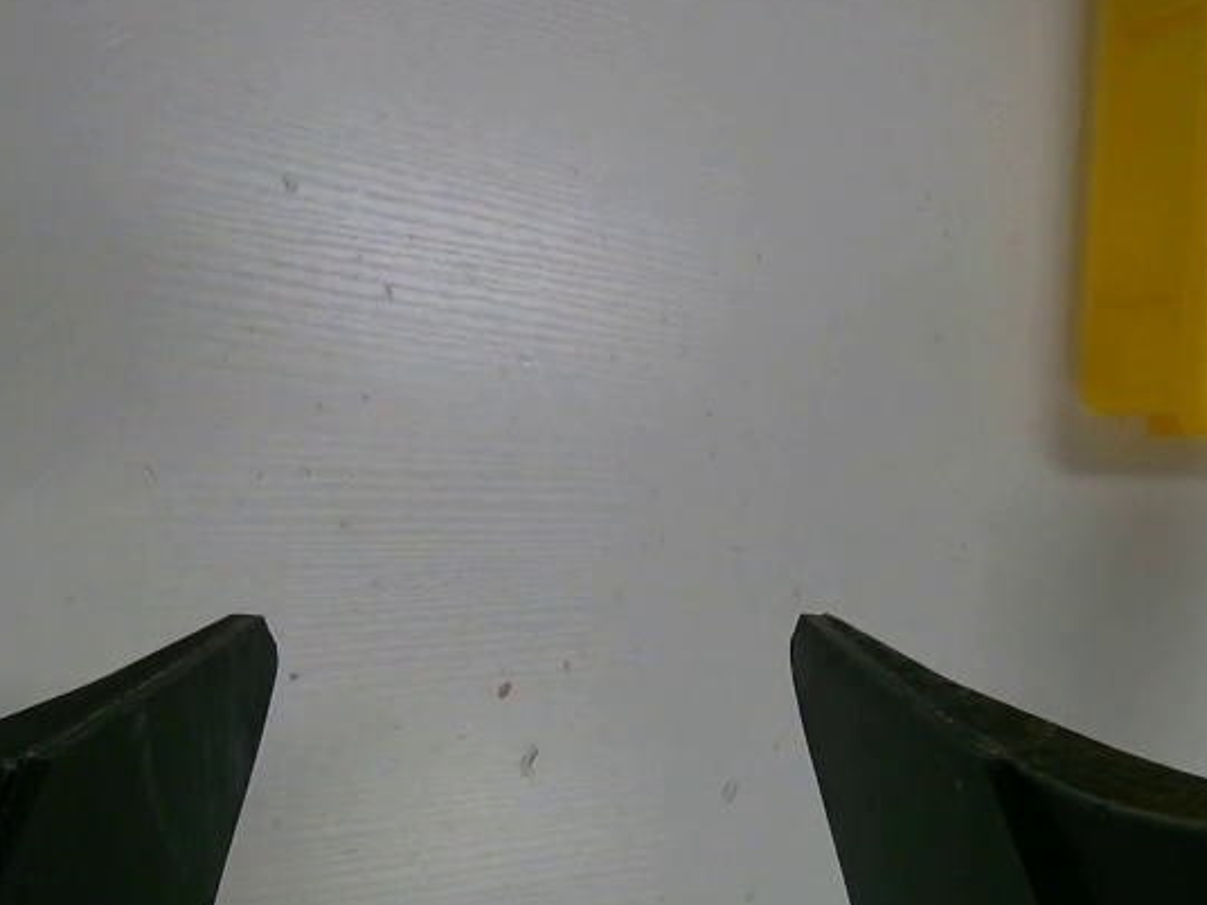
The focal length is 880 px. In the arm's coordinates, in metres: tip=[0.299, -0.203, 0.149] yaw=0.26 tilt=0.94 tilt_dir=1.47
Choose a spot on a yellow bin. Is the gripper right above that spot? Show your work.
Yellow bin: pixel (1178, 282)
Going straight down, the gripper lands at: (349, 576)
Offset right in the image: about 0.346 m
Offset up in the image: about 0.118 m
Image right, in the arm's axes = (cos(yaw), sin(yaw)) = (cos(0.26), sin(0.26)) = (0.966, 0.257)
Image up, in the arm's axes = (-sin(yaw), cos(yaw)) = (-0.257, 0.966)
Move = offset right * image right + offset up * image up = 0.346 * (0.966, 0.257) + 0.118 * (-0.257, 0.966) = (0.304, 0.203) m
Goal = tip + move = (0.299, -0.203) + (0.304, 0.203) = (0.603, 0.000) m
Distance to move = sqrt(0.304^2 + 0.203^2) = 0.366 m
Lined up (within 0.02 m)? 0.366 >= 0.02, so no
